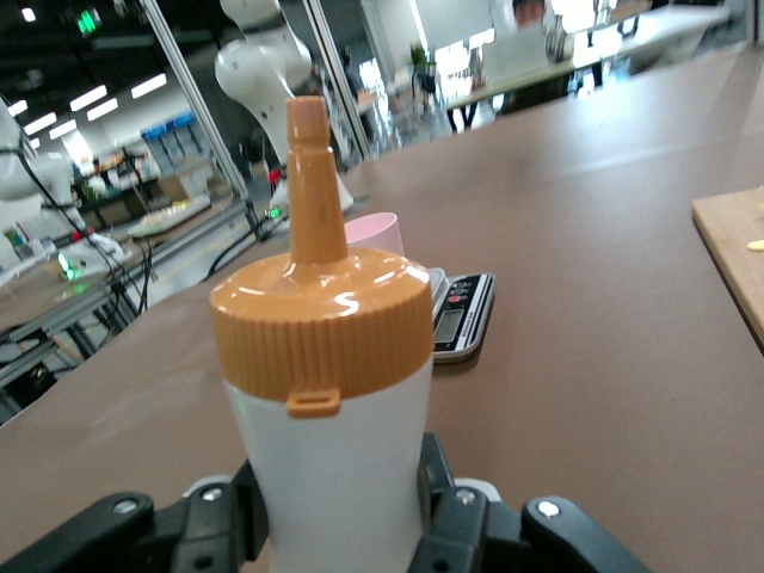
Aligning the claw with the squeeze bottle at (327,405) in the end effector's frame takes 0 cm to the left and 5 cm up.
